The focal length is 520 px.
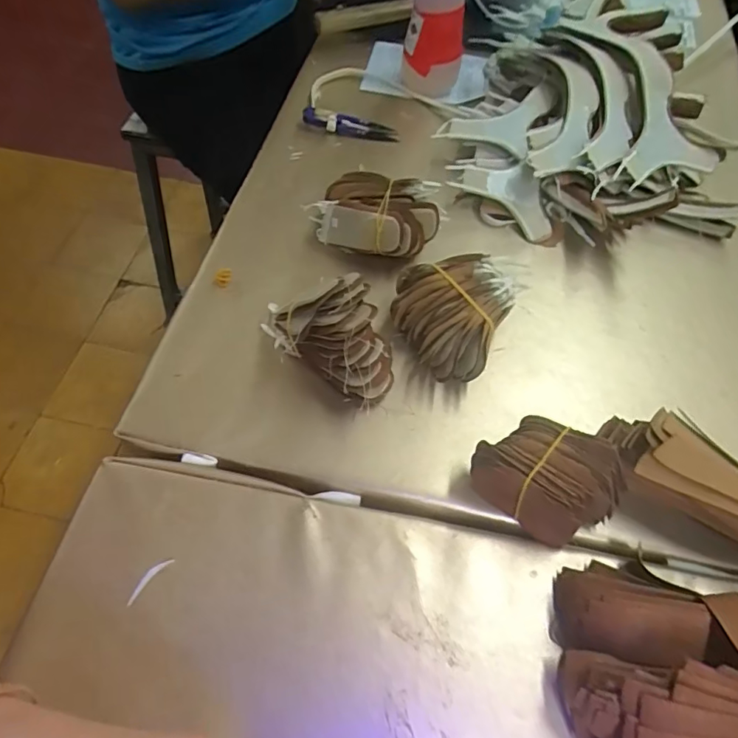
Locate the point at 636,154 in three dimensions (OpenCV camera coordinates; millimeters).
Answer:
(230, -185, 448)

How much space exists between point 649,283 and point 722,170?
6.85 inches

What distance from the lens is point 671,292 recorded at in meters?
0.440

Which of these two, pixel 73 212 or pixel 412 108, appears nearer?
pixel 412 108

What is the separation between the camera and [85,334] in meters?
1.147

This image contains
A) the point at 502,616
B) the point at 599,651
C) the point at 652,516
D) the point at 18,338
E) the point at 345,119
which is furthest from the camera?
the point at 18,338

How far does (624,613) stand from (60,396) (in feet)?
3.633

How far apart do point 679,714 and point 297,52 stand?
0.775 metres

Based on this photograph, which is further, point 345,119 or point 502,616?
point 345,119

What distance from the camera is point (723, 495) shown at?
29.6cm

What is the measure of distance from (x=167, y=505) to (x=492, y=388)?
23.9 cm

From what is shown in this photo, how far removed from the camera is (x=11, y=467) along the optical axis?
1026mm

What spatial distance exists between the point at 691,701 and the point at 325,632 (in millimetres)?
182

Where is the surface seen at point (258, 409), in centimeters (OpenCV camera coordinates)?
(-7.9, 2.9, 37.1)

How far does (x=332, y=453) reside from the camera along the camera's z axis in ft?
1.180

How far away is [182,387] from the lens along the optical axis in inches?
14.86

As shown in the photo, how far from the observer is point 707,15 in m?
0.659

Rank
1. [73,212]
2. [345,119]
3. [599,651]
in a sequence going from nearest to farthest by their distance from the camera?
[599,651] < [345,119] < [73,212]

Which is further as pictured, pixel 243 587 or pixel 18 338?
pixel 18 338

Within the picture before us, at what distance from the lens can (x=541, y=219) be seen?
462 mm

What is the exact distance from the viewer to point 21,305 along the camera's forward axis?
112.8 cm

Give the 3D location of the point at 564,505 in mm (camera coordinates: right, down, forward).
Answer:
(113, 78, 299)

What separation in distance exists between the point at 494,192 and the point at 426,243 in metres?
0.081
